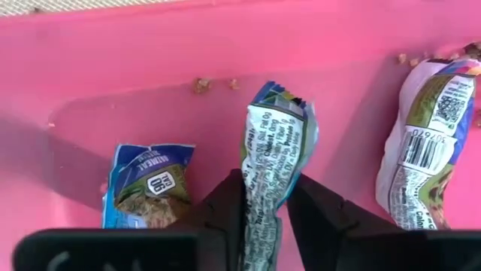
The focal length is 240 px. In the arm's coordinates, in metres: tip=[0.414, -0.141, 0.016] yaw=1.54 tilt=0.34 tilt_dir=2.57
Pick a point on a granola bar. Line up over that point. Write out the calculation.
Granola bar: pixel (272, 165)
Spot straight below the gripper: (265, 178)
Gap right in the image: about -0.005 m (as if seen from straight overhead; perspective puts the point's pixel right of the landing spot)
Gap up in the image: about 0.011 m
Image right, in the arm's axes = (cos(yaw), sin(yaw)) = (cos(1.54), sin(1.54)) = (0.031, 1.000)
Image up, in the arm's axes = (-sin(yaw), cos(yaw)) = (-1.000, 0.031)
Move = gap right * image right + gap up * image up = -0.005 * (0.031, 1.000) + 0.011 * (-1.000, 0.031) = (-0.011, -0.005) m
Goal = tip + move = (0.414, -0.141) + (-0.011, -0.005) = (0.403, -0.146) m
Length of the move = sqrt((-0.011)^2 + (-0.005)^2) = 0.012 m
Lined up before the move (within 0.02 m)? 0.012 < 0.02, so yes
